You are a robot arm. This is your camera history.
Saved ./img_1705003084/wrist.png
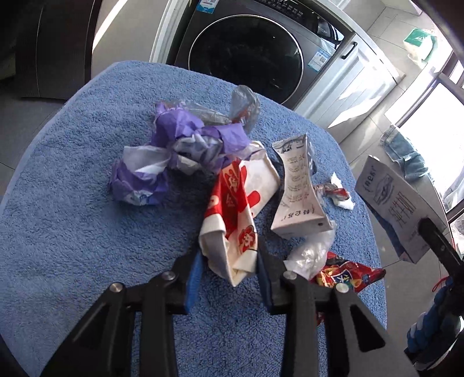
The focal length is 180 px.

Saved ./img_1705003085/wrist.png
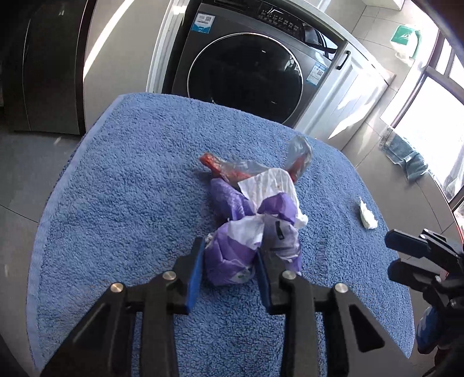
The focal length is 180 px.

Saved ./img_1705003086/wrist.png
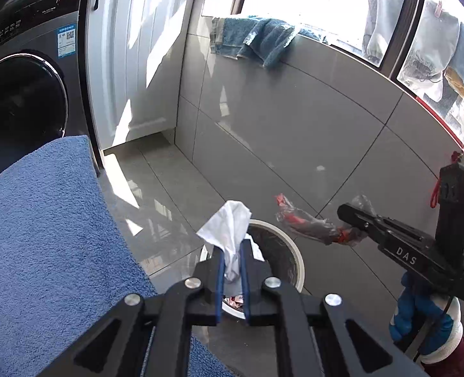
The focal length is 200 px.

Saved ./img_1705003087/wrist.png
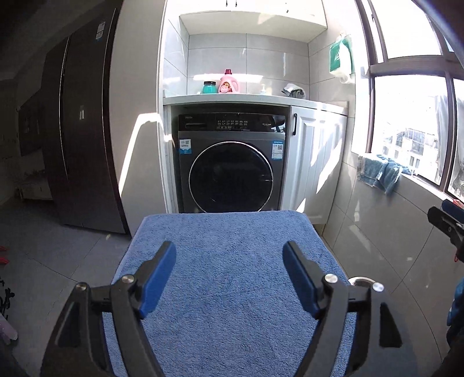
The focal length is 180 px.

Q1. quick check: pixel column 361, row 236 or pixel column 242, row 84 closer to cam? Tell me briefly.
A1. It looks like pixel column 361, row 236 is nearer.

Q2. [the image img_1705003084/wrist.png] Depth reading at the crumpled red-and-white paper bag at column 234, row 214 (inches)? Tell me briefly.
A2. Roughly 4.7 inches from the viewpoint.

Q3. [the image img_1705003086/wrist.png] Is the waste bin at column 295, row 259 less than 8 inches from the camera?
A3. no

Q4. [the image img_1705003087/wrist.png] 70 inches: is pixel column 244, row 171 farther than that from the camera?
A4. no

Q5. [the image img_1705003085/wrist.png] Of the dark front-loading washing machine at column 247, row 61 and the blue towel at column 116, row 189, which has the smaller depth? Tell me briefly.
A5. I'd say the blue towel.

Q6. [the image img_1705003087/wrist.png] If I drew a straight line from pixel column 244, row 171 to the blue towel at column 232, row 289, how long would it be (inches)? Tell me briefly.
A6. Best guess: 28.1 inches.

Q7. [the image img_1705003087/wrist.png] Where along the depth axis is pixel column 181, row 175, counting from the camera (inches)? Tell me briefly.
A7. Looks like 39.6 inches.

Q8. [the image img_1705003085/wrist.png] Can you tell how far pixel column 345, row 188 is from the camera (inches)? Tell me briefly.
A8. The depth is 12.0 inches.

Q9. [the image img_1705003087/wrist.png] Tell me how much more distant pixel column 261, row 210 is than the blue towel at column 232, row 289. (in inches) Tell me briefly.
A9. Around 28.7 inches deeper.

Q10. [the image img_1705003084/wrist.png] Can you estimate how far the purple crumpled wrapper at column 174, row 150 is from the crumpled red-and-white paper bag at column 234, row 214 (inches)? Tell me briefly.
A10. roughly 2.3 inches

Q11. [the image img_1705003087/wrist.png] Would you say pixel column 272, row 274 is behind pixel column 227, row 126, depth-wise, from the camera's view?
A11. no

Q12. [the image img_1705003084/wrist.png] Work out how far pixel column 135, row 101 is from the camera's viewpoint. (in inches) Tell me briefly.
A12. Close to 7.8 inches.

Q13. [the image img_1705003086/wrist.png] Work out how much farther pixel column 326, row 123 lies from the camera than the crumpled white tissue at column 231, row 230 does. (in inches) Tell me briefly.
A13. 11.0 inches, approximately.

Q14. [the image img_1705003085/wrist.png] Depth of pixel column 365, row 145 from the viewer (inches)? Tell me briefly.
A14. Depth: 30.6 inches.

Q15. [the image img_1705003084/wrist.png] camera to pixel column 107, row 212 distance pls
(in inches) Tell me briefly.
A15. It's 4.7 inches away.

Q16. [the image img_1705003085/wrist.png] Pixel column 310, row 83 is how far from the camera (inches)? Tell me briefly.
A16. It's 24.3 inches away.

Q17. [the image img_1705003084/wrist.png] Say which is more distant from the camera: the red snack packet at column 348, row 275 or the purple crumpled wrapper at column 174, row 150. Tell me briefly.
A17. The red snack packet sits farther back.

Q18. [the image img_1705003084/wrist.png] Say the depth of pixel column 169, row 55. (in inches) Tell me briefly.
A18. The camera is 22.5 inches from pixel column 169, row 55.

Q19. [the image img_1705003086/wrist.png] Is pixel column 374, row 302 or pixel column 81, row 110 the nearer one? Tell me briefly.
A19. That would be pixel column 374, row 302.

